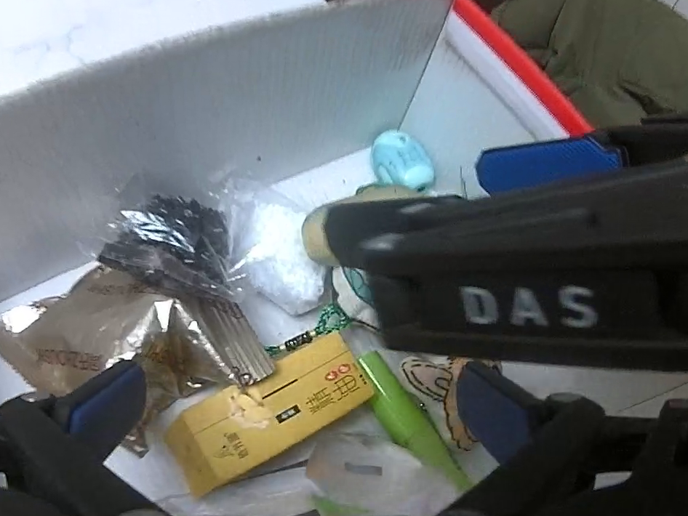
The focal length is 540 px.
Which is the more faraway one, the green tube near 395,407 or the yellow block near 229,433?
Measured from the camera, the farther of the green tube near 395,407 and the yellow block near 229,433 is the green tube.
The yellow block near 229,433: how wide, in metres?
The yellow block near 229,433 measures 0.026 metres across.
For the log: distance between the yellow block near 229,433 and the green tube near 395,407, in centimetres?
Going straight from the yellow block near 229,433 to the green tube near 395,407 covers 7.0 centimetres.
